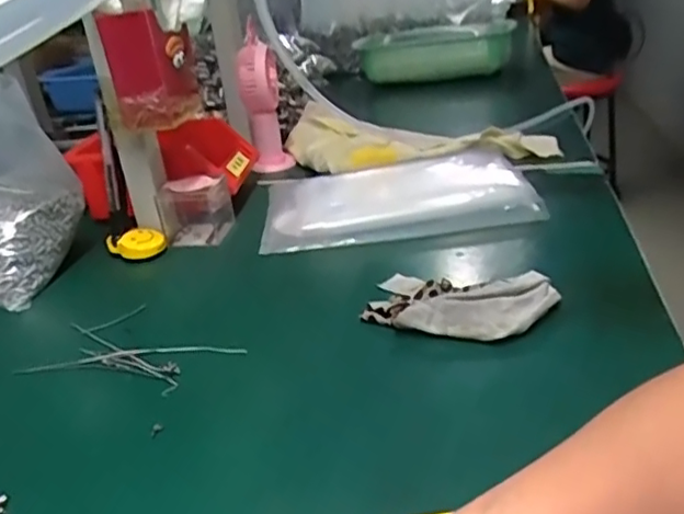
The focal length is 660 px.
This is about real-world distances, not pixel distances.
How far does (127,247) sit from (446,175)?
325 mm

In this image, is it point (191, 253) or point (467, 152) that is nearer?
point (191, 253)

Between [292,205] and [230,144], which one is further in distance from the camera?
[230,144]

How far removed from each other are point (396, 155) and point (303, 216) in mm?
138

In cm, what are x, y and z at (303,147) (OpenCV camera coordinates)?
(-4.9, -13.8, 83.6)

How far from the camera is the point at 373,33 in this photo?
1.53m

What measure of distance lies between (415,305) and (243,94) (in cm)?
44.6

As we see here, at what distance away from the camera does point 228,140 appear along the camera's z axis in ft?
2.58

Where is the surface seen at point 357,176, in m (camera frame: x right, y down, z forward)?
(0.017, -0.085, 0.704)

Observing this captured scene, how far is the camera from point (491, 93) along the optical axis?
1240 mm

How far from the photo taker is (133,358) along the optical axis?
1.575 ft

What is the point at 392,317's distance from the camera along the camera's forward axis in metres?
0.47

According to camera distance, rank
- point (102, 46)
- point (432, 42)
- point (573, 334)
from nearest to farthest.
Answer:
point (573, 334) < point (102, 46) < point (432, 42)

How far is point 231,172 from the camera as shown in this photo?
2.391 feet

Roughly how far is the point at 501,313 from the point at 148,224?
0.37 meters

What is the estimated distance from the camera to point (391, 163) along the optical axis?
2.393ft

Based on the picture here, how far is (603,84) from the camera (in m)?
2.25

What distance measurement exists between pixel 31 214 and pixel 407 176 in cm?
36.3

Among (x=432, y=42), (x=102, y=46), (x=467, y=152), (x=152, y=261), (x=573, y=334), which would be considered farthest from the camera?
(x=432, y=42)

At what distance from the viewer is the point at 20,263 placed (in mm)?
589

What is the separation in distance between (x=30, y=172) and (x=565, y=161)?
539mm

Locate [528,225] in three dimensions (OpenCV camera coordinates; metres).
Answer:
(0.168, -0.029, 0.597)

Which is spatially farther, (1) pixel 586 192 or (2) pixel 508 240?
(1) pixel 586 192
